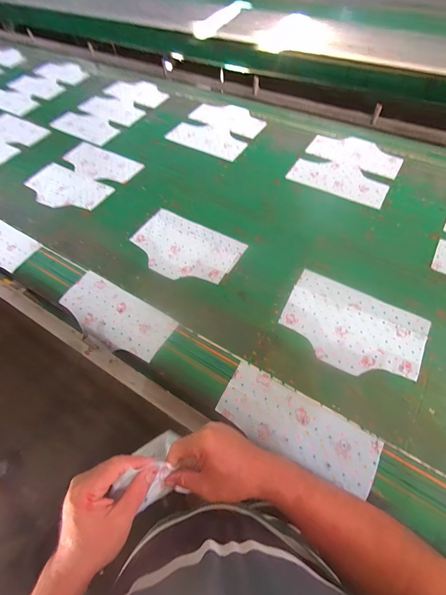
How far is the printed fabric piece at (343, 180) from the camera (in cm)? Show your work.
Endpoints: (294, 165), (386, 196)
True size ≈ 34.1 cm
Size in the image = √((386 - 294)² + (196 - 165)²) = 97 px
Focal length ≈ 280 px
Depth = focal length × true size / size in the image = 280 × 34.1 / 97 = 98.4 cm
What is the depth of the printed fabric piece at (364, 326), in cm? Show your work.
Endpoints: (285, 305), (421, 361)
True size ≈ 36.1 cm
Size in the image = √((421 - 285)² + (361 - 305)²) = 147 px
Depth = focal length × true size / size in the image = 280 × 36.1 / 147 = 68.8 cm
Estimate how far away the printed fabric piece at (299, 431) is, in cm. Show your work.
Endpoints: (226, 388), (376, 473)
True size ≈ 35.6 cm
Size in the image = √((376 - 226)² + (473 - 388)²) = 172 px
Depth = focal length × true size / size in the image = 280 × 35.6 / 172 = 58.0 cm
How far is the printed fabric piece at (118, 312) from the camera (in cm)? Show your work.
Endpoints: (68, 290), (161, 346)
True size ≈ 28.9 cm
Size in the image = √((161 - 68)² + (346 - 290)²) = 109 px
Depth = focal length × true size / size in the image = 280 × 28.9 / 109 = 74.2 cm
